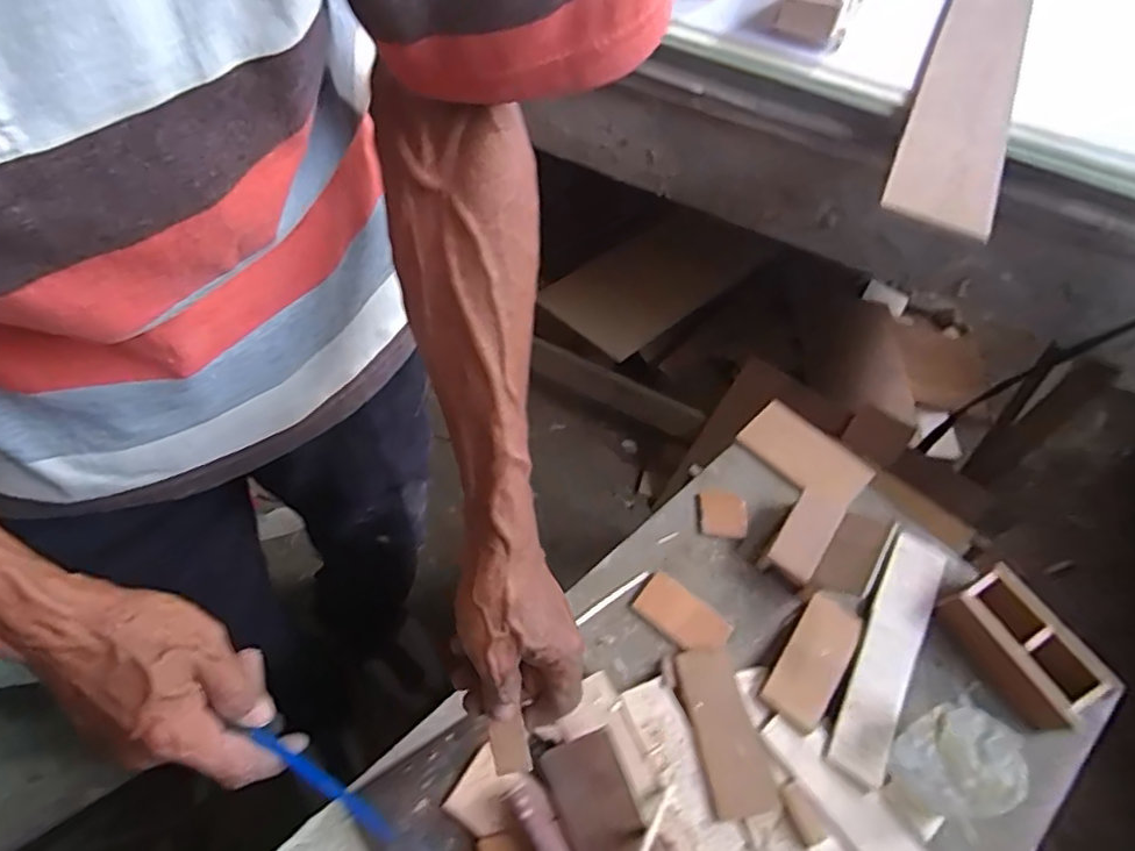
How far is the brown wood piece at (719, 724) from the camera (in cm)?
49.0
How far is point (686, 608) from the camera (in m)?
0.532
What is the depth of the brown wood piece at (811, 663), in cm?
51.8
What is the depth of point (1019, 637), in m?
0.506
